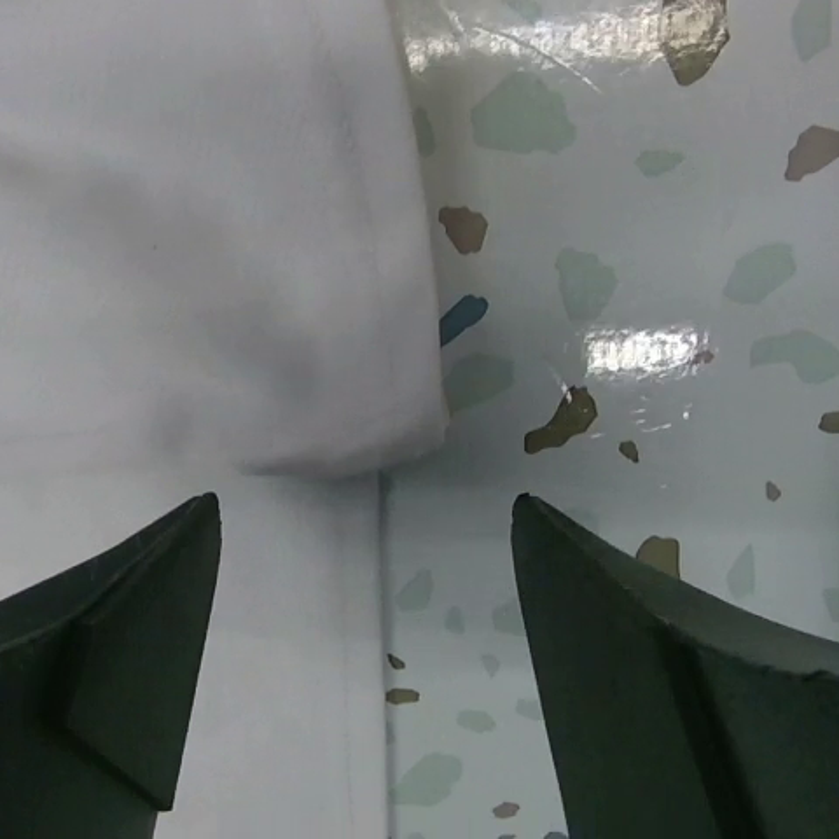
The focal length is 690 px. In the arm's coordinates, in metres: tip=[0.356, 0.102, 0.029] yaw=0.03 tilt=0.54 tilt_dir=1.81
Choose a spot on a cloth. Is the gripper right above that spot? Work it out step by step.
Cloth: at (109, 235)
Going straight down, the gripper lands at: (374, 478)
Gap right in the image: about -0.058 m
Gap up in the image: about 0.057 m
Image right, in the arm's axes = (cos(yaw), sin(yaw)) = (cos(0.03), sin(0.03)) = (1.000, 0.030)
Image up, in the arm's axes = (-sin(yaw), cos(yaw)) = (-0.030, 1.000)
Move = gap right * image right + gap up * image up = -0.058 * (1.000, 0.030) + 0.057 * (-0.030, 1.000) = (-0.060, 0.055) m
Goal = tip + move = (0.356, 0.102) + (-0.060, 0.055) = (0.296, 0.157) m
Length of the move = sqrt((-0.060)^2 + 0.055^2) = 0.081 m
Lined up (within 0.02 m)? 0.081 >= 0.02, so no
